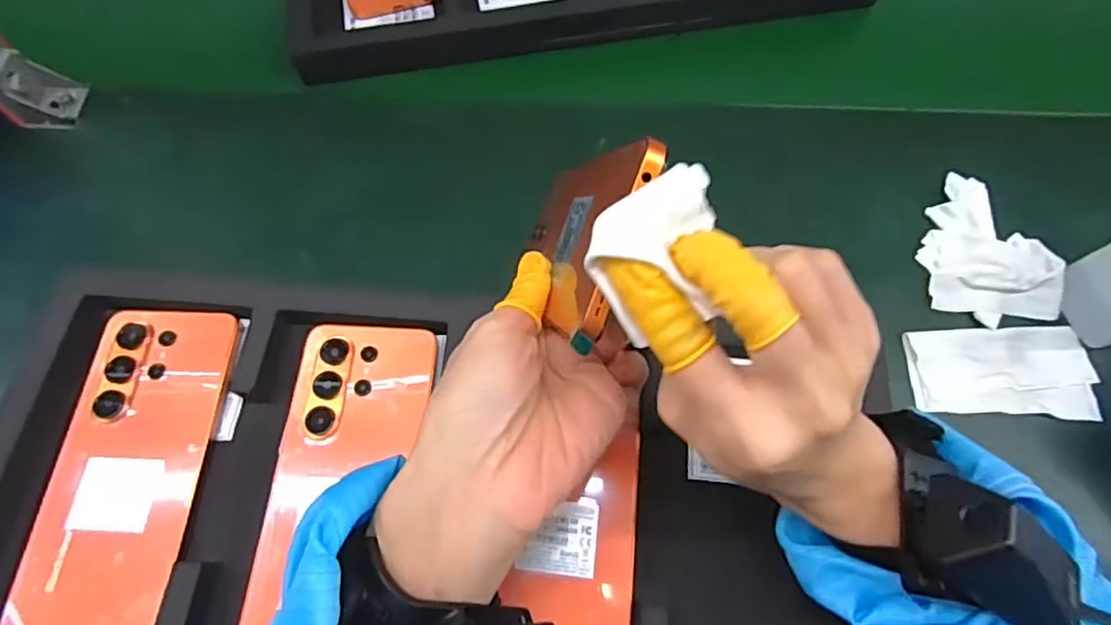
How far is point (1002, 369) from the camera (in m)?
0.38
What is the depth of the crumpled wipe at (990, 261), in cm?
41.4
